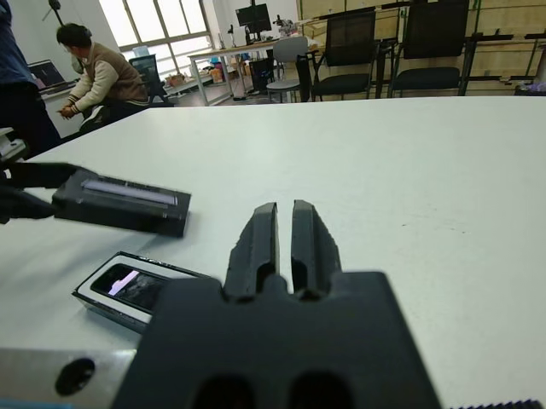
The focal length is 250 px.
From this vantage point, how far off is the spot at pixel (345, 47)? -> Approximately 2085 mm
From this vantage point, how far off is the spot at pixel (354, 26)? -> Approximately 2029 mm
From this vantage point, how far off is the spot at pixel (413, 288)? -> Approximately 178 mm
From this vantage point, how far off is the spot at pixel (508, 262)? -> Approximately 181 mm
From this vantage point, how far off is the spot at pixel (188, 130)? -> Approximately 576 mm
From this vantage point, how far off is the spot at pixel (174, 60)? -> Approximately 3923 mm
